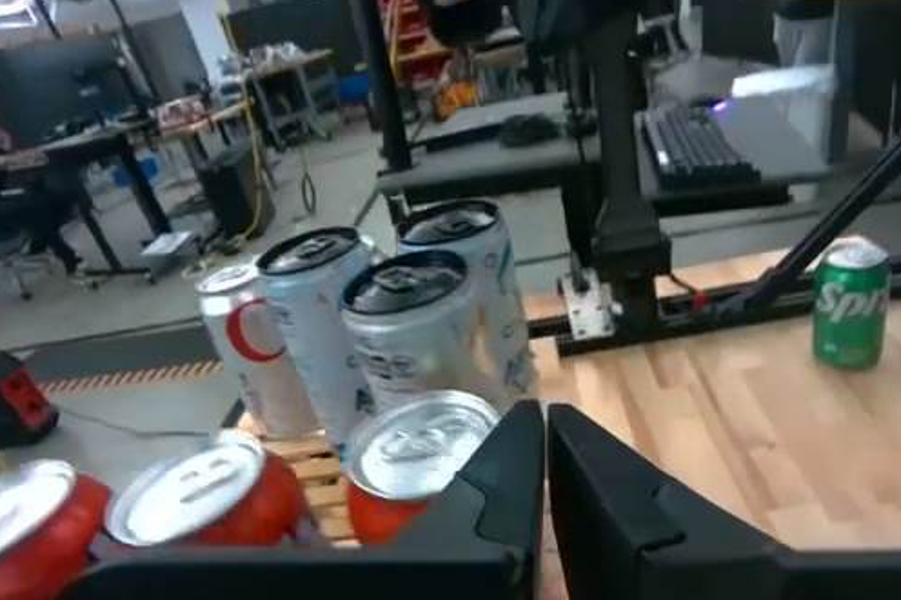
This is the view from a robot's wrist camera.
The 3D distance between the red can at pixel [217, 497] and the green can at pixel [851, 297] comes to fifty-eight centimetres.
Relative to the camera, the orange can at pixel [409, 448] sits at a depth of twenty centimetres.
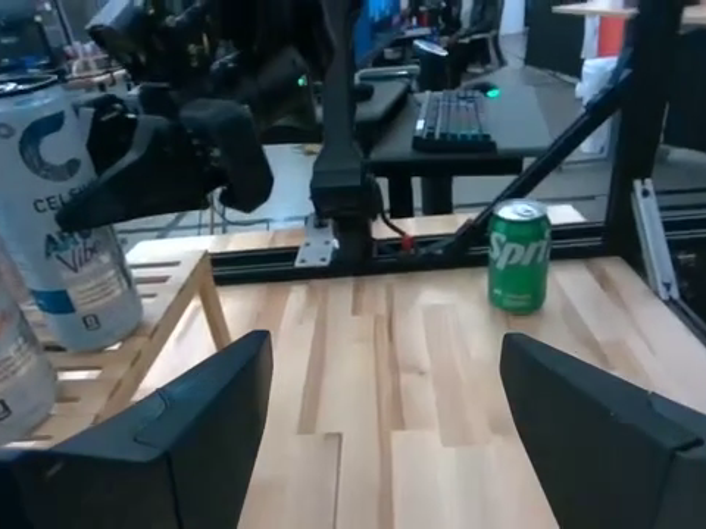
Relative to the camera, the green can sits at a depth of fifty centimetres.
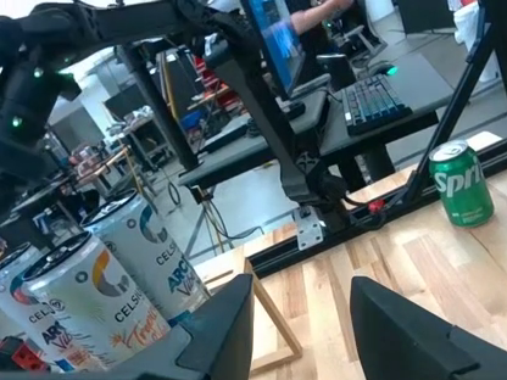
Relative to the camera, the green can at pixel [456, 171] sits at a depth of fifty-five centimetres.
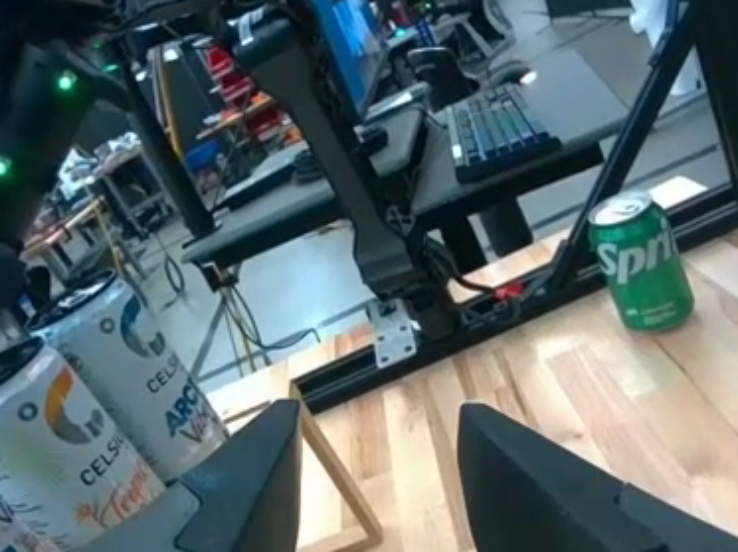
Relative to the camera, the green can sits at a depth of fifty-five centimetres.
